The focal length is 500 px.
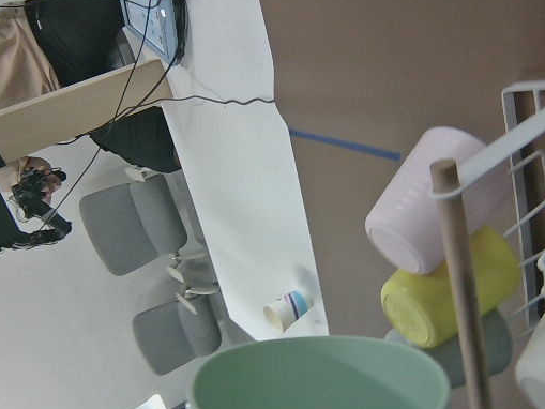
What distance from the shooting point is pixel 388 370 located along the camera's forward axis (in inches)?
6.63

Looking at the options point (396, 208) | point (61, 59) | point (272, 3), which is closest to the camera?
point (396, 208)

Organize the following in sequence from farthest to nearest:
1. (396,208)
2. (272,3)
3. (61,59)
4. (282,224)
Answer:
1. (61,59)
2. (282,224)
3. (272,3)
4. (396,208)

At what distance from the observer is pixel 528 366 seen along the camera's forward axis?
0.937 feet

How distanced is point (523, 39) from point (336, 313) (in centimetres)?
52.3

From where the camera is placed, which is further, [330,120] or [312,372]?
[330,120]

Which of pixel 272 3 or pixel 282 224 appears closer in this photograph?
pixel 272 3

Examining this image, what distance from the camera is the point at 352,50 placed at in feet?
1.684

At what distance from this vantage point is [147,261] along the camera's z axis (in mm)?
2544

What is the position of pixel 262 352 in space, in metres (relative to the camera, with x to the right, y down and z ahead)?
(-0.003, 0.053, 0.178)

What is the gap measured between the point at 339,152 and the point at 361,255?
5.88 inches

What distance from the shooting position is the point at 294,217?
0.989m

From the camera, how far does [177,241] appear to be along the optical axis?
254.8cm

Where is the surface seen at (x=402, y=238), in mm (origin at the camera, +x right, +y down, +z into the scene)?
(85, 22, 325)

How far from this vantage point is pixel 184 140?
127.3 centimetres

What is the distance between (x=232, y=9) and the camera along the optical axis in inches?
32.75

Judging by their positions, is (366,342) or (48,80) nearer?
(366,342)

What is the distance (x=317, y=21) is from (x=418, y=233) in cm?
30.5

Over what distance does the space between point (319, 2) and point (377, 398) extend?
17.54 inches

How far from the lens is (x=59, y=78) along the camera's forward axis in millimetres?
1479

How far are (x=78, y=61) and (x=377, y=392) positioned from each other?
147.6cm

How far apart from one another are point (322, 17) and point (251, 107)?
1.378 feet

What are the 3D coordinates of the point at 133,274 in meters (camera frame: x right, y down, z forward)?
(-0.757, 0.382, 2.720)
